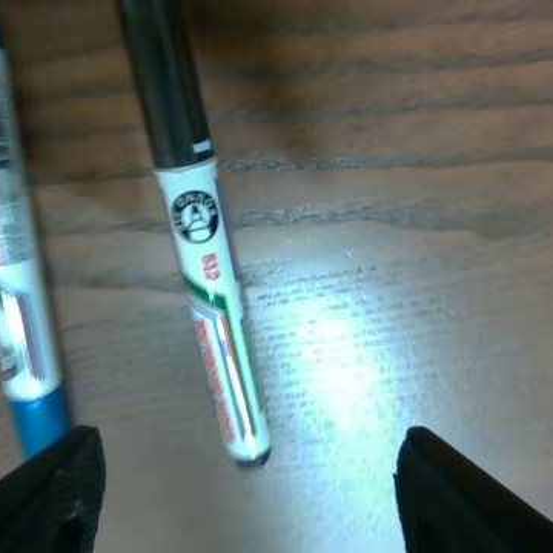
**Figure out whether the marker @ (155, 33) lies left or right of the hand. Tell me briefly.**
Left, as far as I can tell.

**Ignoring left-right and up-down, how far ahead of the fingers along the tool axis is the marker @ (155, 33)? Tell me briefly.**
Something like 1.8 inches.

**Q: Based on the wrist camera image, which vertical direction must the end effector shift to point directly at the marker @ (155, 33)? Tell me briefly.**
Up.

